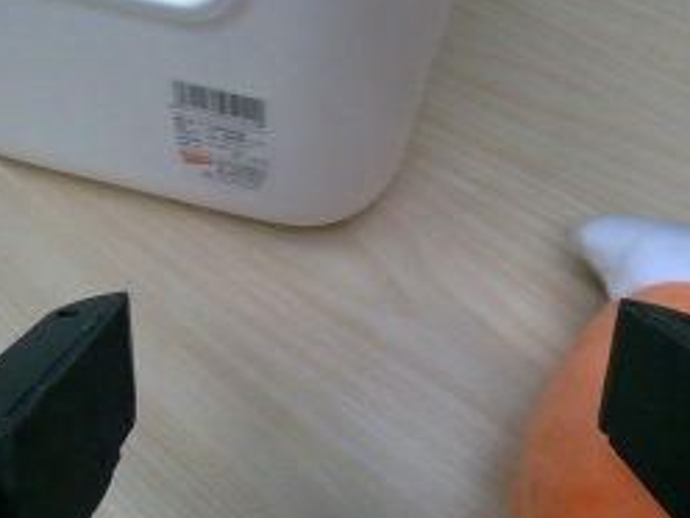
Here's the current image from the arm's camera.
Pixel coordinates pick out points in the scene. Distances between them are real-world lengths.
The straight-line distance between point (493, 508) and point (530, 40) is 20.6 cm.
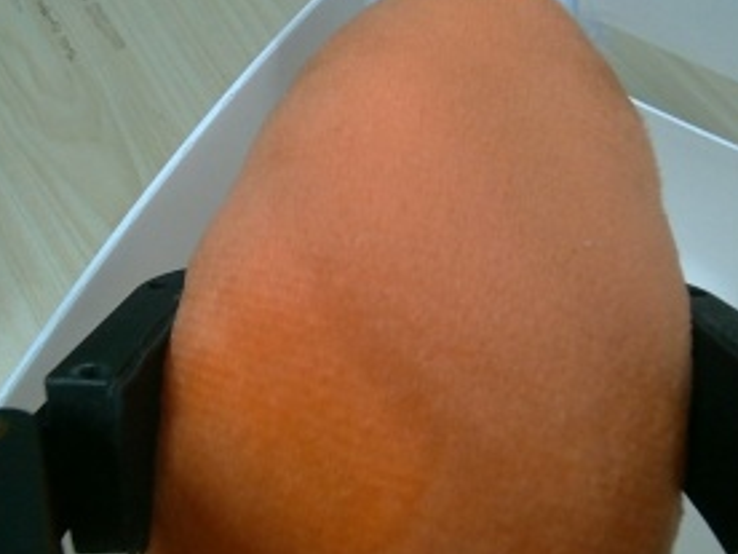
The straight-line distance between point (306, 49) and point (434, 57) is 9.8 cm.
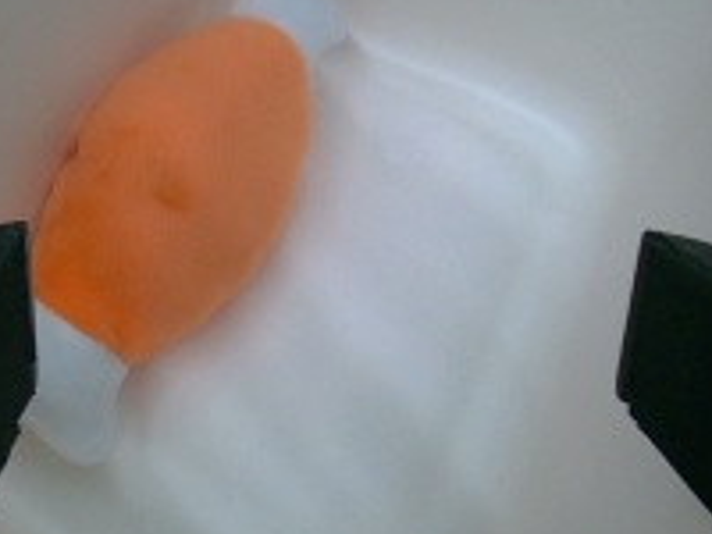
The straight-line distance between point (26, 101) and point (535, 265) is 19.0 cm.
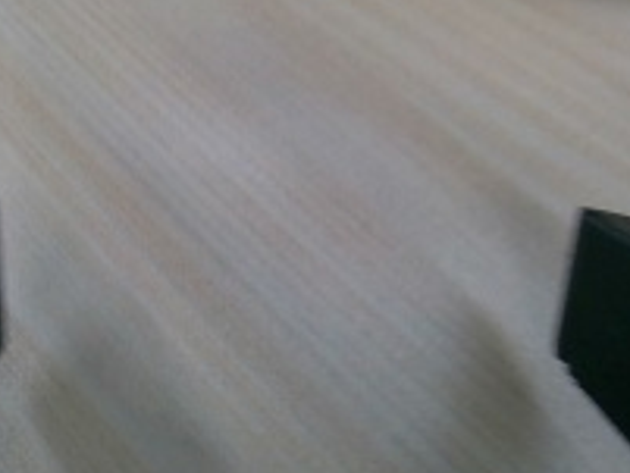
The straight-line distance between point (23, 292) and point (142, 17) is 6.2 cm.
